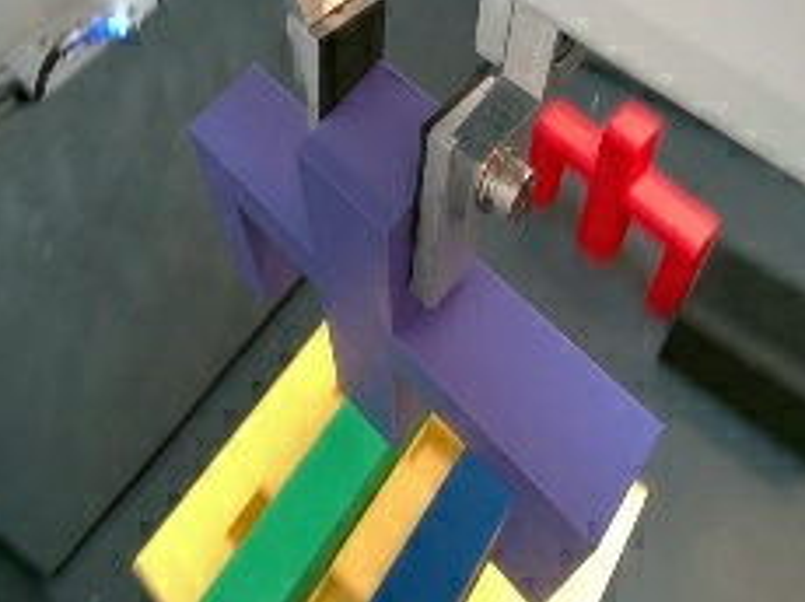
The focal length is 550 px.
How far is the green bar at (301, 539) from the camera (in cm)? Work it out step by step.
Real span ~ 4.3 cm
Edges: (266, 516), (330, 558)
Span in pixels = sqrt((330 - 266)**2 + (558 - 516)**2) = 77 px
Distance from the camera = focal length * real span / span in pixels = 550 * 4.3 / 77 = 30.7 cm
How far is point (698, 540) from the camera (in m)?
0.38
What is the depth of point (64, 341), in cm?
40.3
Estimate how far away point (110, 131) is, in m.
0.42
